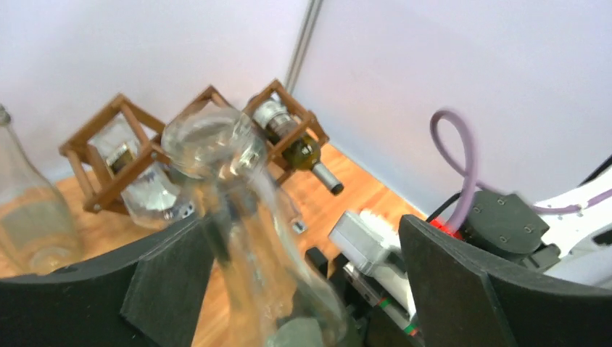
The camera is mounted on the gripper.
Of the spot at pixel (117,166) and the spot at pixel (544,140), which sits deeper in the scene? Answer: The spot at pixel (544,140)
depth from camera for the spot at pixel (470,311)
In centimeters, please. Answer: Approximately 8.0 cm
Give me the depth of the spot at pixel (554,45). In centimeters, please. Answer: Approximately 63.0 cm
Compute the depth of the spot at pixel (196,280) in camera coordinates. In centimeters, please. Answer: Approximately 11.9 cm
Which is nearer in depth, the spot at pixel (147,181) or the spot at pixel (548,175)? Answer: The spot at pixel (147,181)
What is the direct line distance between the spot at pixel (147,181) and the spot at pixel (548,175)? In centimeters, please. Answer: Approximately 85.3 cm
